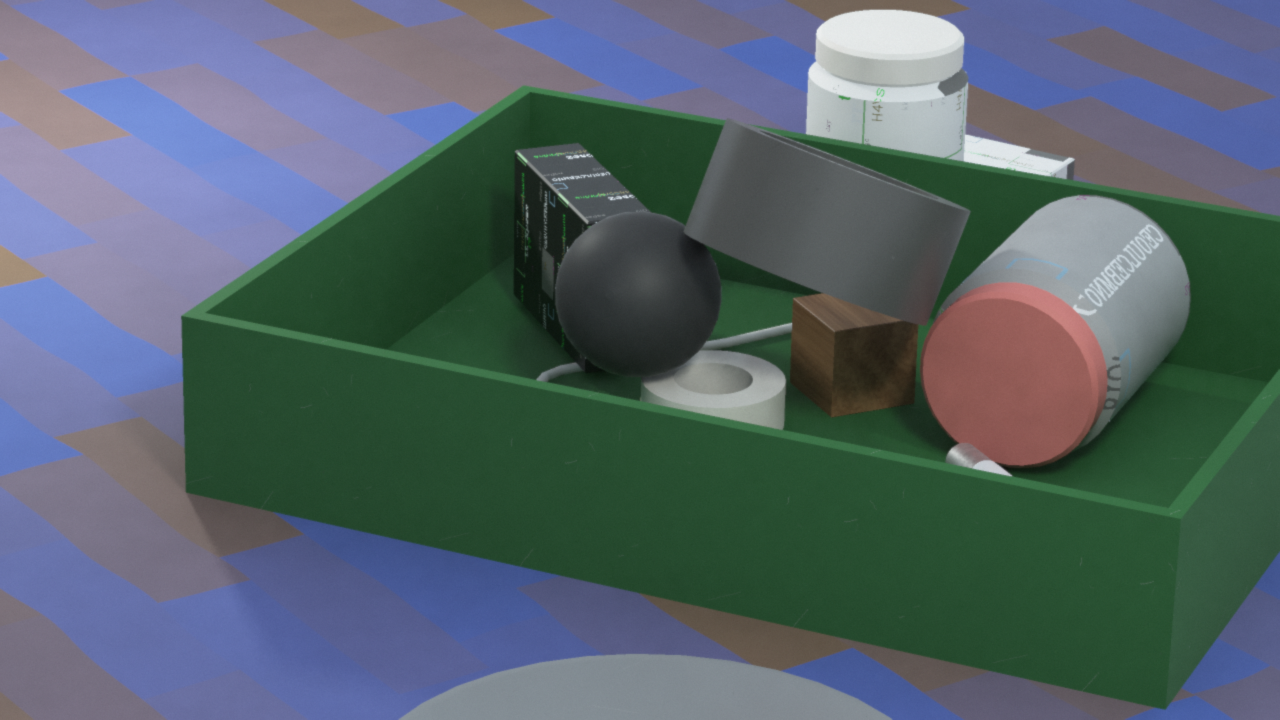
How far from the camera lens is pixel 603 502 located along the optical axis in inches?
59.58

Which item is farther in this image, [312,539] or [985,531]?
[312,539]

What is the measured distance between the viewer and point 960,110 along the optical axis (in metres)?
1.767

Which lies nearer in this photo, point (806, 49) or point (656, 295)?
point (656, 295)

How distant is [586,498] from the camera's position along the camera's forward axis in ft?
4.973

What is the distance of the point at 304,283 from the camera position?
164.0cm

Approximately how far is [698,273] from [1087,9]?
0.617 meters

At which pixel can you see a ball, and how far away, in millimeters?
(638, 294), 1602 millimeters

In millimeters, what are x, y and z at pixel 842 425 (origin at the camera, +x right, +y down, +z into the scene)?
(82, 27, 1658)

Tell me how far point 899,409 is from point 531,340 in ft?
0.545

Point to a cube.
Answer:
(851, 356)

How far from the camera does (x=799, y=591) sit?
1.491 m

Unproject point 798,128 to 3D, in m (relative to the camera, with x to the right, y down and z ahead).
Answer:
(0.077, -0.113, 1.991)

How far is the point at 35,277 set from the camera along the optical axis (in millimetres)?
1795

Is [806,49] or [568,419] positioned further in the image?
[806,49]

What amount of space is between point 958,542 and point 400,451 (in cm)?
22.5

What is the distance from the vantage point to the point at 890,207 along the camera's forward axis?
1.561 m

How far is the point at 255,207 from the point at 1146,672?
592 millimetres

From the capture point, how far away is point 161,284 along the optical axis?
179.0cm
